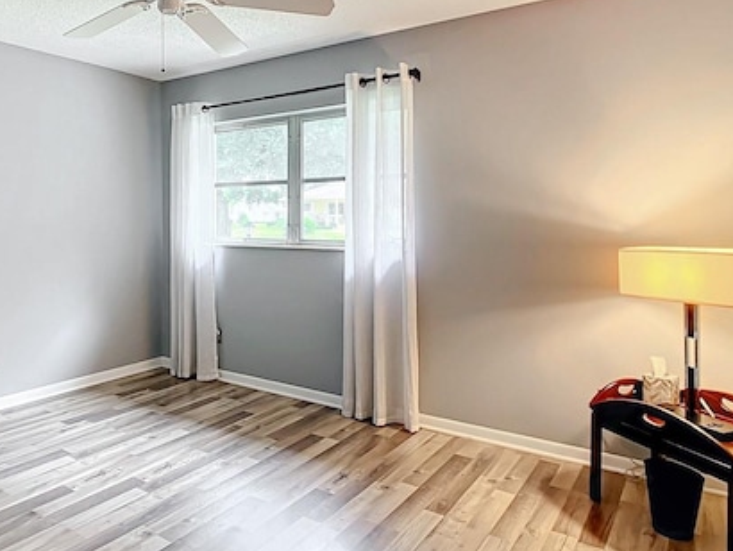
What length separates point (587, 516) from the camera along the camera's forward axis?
2.70 meters

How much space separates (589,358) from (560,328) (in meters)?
0.20

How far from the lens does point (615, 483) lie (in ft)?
9.96

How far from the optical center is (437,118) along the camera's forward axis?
11.3 feet

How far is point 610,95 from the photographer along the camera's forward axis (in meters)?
2.98

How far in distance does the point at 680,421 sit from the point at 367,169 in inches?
82.2

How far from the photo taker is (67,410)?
11.9ft

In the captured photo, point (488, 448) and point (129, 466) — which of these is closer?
point (129, 466)

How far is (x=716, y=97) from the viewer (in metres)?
2.78

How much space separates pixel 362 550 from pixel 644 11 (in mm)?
2829

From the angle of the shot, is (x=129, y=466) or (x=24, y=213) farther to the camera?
(x=24, y=213)

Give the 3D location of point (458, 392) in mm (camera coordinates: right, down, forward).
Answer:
(531, 690, 3551)

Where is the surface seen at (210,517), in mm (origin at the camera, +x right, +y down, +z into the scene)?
(-694, 1049, 2462)

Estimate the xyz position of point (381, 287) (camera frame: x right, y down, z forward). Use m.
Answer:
(0.08, 0.06, 3.60)

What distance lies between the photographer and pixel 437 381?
3612mm

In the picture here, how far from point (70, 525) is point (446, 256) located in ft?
7.89

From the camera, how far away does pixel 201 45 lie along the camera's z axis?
11.9ft

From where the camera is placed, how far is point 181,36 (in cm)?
340

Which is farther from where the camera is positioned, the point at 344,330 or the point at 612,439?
the point at 344,330

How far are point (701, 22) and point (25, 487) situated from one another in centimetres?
394

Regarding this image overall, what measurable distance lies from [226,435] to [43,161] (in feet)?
7.77
